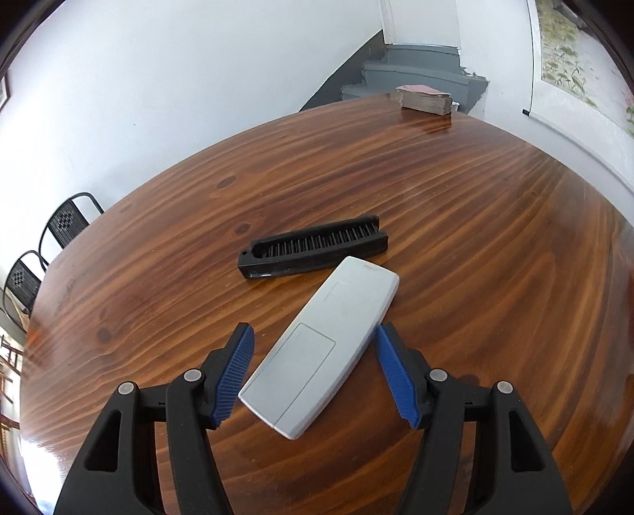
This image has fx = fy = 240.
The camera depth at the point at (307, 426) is 0.094 m.
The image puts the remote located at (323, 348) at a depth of 0.112 m.
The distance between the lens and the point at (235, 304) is 0.159 m.
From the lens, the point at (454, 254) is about 0.151 m away.
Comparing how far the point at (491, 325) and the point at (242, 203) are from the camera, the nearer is the point at (491, 325).
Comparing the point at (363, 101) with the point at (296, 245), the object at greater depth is the point at (363, 101).
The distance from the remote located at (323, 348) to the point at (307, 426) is 0.039 m.
